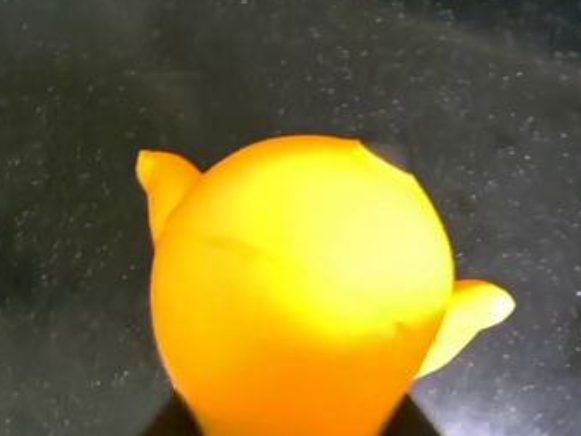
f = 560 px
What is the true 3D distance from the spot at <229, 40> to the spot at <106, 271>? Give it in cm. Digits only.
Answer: 9.8
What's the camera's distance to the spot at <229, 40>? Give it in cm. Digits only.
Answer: 21.1
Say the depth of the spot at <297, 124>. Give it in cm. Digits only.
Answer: 20.7
